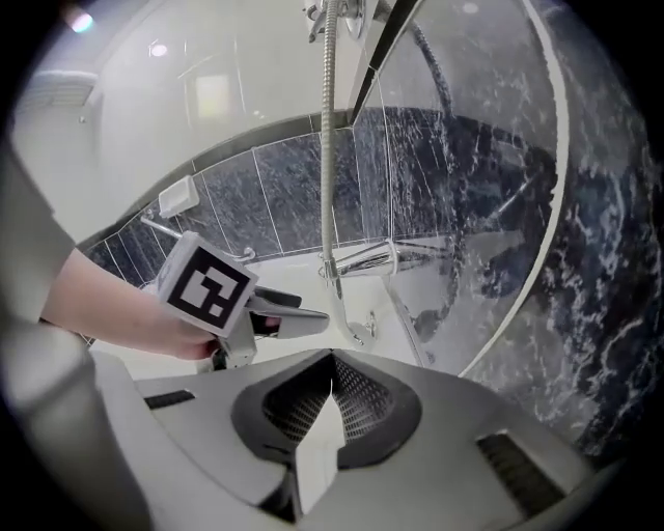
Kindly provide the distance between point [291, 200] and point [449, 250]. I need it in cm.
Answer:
52.7
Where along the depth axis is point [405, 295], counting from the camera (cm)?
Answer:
25.2
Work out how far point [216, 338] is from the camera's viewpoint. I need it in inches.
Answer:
4.7
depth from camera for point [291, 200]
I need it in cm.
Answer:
52.1
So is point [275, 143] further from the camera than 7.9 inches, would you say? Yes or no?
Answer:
yes
